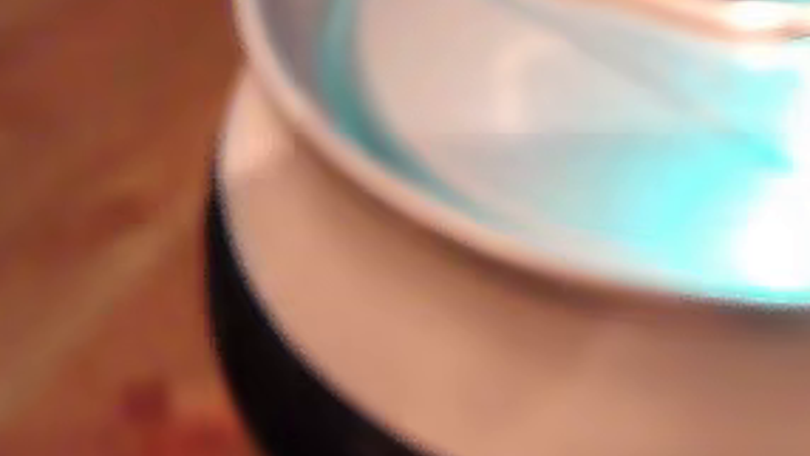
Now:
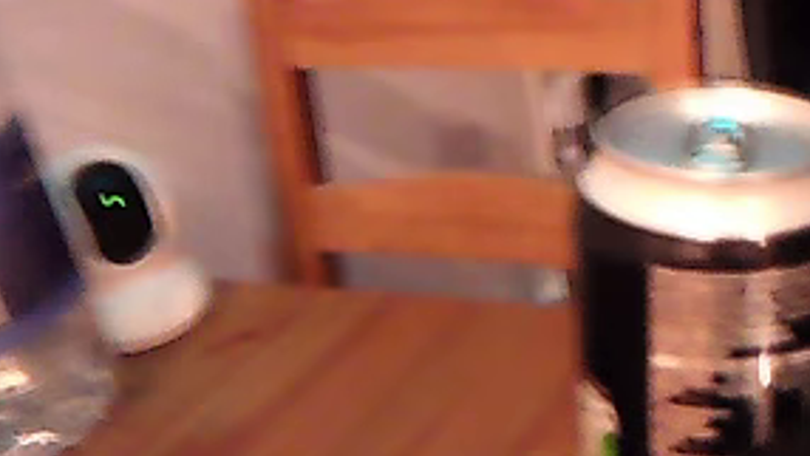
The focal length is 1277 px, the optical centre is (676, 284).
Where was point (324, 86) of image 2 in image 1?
out of view
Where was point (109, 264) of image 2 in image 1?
out of view
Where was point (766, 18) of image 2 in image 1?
out of view
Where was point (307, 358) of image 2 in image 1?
out of view
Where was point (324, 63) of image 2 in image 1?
out of view
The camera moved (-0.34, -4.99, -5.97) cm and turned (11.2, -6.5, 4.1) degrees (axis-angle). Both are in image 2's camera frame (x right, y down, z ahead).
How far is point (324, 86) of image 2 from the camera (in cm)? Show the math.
Same point in image 1: out of view, so can't triangulate
Estimated depth ≈ 107.3 cm
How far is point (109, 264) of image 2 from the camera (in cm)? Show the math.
Same point in image 1: out of view, so can't triangulate
Estimated depth ≈ 73.3 cm
